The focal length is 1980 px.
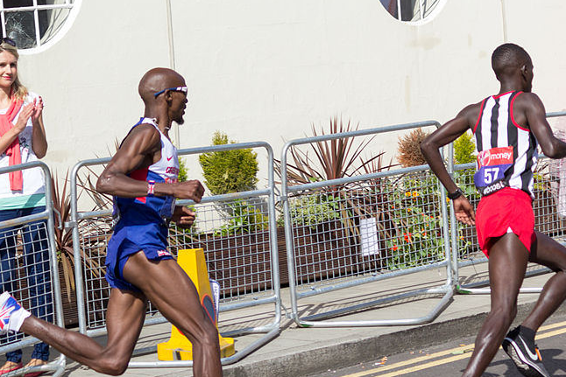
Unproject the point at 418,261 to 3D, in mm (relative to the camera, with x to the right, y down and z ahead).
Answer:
(1170, 629, 17108)

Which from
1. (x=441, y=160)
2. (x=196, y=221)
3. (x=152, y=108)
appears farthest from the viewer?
(x=196, y=221)

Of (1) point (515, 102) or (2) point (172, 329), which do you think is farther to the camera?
(2) point (172, 329)

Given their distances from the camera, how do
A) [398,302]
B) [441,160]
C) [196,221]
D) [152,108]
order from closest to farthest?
[152,108], [441,160], [196,221], [398,302]

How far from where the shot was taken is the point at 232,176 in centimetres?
2069

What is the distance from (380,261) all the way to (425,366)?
2834mm

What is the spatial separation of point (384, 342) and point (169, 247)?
1.75 m

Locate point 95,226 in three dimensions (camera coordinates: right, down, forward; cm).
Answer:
(-141, 29, 1485)

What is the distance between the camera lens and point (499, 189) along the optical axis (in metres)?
11.3

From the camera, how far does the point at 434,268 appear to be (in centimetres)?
1687

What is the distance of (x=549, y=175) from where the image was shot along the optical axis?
19856 millimetres

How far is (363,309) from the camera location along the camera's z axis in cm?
1664

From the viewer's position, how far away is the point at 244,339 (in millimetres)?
14790

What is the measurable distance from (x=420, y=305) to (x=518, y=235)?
5542 mm

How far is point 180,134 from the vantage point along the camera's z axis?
20.9 m

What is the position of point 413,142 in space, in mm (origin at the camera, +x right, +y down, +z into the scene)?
(1530, -546, 23263)

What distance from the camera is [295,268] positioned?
15625 millimetres

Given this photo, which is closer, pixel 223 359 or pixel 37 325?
pixel 37 325

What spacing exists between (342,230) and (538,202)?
3.94 metres

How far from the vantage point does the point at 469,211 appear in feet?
38.4

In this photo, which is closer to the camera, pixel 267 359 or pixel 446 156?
pixel 267 359

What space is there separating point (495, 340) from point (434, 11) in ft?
48.6

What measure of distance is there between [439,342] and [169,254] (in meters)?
5.41
